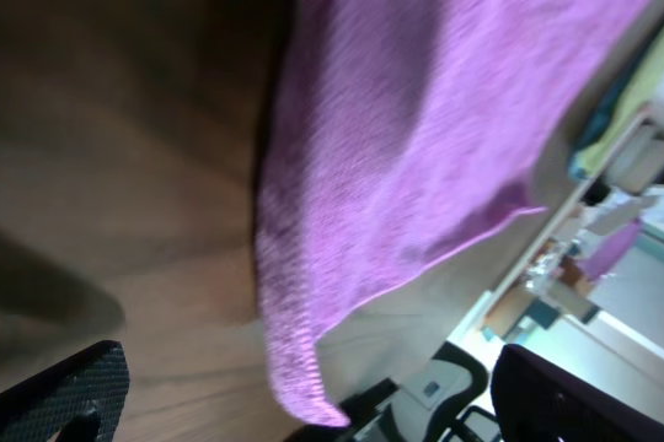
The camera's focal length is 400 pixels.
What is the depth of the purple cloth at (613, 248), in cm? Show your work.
Real size ~ 29.1 cm
Endpoints: (585, 274), (641, 225)
Size in the image = sqrt((641 - 585)**2 + (274 - 225)**2) = 74 px
Depth = focal length * real size / size in the image = 400 * 29.1 / 74 = 157.3 cm
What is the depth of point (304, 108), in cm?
9.3
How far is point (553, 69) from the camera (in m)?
0.219
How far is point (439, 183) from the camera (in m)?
0.201
